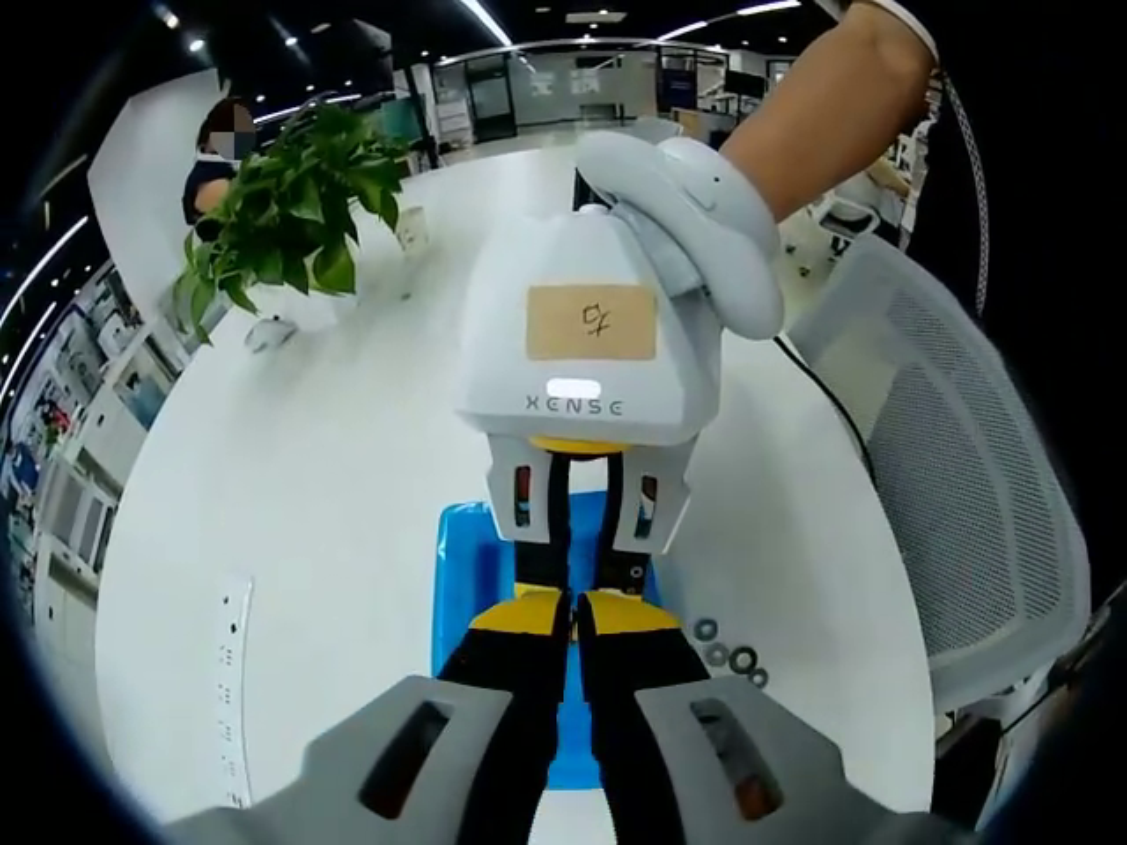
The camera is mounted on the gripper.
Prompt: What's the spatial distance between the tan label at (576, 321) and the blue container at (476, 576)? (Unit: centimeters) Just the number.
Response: 21.0

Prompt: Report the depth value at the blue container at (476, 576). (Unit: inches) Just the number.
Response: 9.1

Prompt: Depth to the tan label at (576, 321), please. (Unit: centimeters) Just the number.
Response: 7.4

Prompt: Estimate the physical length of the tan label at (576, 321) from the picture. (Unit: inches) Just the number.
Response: 1.0

